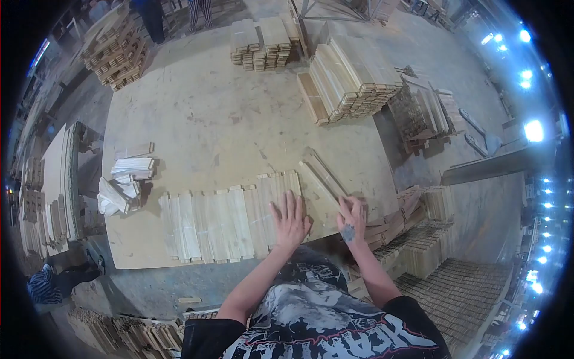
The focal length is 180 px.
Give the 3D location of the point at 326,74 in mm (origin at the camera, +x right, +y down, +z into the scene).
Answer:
(132, -359, 519)

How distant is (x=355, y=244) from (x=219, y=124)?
1.991 ft

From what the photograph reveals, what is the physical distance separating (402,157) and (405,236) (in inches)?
31.01

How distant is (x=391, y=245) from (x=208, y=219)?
139.5cm

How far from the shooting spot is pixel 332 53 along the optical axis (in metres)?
0.481

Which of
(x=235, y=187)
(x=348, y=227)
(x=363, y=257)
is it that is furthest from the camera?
(x=235, y=187)

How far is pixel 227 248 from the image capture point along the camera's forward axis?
1.798ft

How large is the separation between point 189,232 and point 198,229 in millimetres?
33

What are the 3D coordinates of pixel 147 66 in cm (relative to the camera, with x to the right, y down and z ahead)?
(-69.7, -58.6, 58.2)

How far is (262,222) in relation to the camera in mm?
572

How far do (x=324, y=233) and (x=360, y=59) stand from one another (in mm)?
581

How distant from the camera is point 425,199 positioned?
1.183 m

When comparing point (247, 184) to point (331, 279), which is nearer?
point (331, 279)

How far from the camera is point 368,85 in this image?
437 millimetres

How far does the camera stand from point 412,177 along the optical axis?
162.9 cm

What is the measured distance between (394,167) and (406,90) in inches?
31.29

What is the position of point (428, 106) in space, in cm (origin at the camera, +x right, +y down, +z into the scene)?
(126.8, -68.3, 116.2)

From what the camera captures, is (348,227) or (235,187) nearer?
(348,227)

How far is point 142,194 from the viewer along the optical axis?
0.543 m

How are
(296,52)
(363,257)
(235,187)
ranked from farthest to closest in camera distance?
1. (296,52)
2. (235,187)
3. (363,257)

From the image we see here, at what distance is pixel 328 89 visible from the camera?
1.782 ft

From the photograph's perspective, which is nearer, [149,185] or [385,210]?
[149,185]

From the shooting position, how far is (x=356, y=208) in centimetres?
53.5
